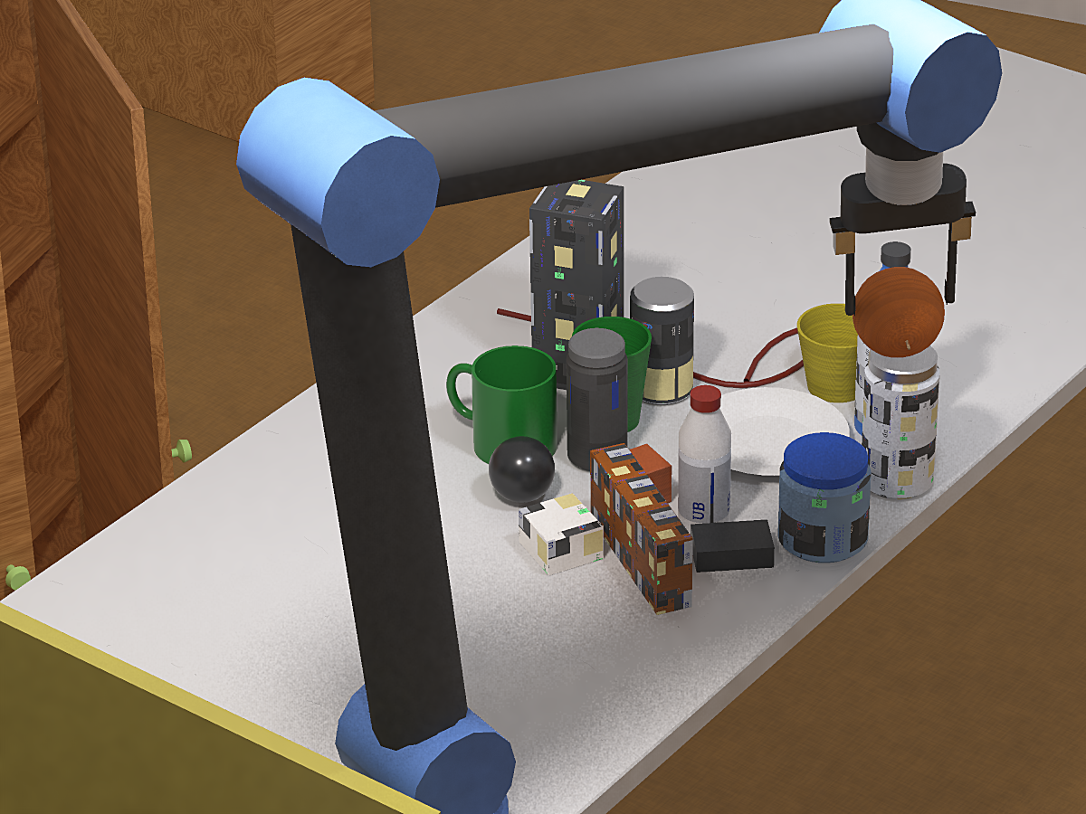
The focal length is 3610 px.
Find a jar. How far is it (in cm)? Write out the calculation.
Pixel: (900, 422)
Endpoints: (862, 420), (936, 423)
Span in pixels = √((936 − 862)² + (423 − 420)²) = 74 px
Real span ≈ 7.3 cm
Depth = focal length × real span / span in pixels = 3610 × 7.3 / 74 = 356.1 cm
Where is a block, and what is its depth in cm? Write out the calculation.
Pixel: (732, 545)
Endpoints: (692, 548), (773, 543)
Span in pixels = √((773 − 692)² + (548 − 543)²) = 81 px
Real span ≈ 7.9 cm
Depth = focal length × real span / span in pixels = 3610 × 7.9 / 81 = 352.1 cm
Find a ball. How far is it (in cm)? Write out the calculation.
Pixel: (521, 469)
Endpoints: (521, 436), (521, 502)
Span in pixels = 502 − 436 = 66 px
Real span ≈ 6.6 cm
Depth = focal length × real span / span in pixels = 3610 × 6.6 / 66 = 361.0 cm
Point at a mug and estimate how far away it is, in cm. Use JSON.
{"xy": [509, 397], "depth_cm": 362.0}
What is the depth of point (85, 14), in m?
5.858
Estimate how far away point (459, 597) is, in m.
3.485
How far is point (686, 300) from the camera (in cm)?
370.7
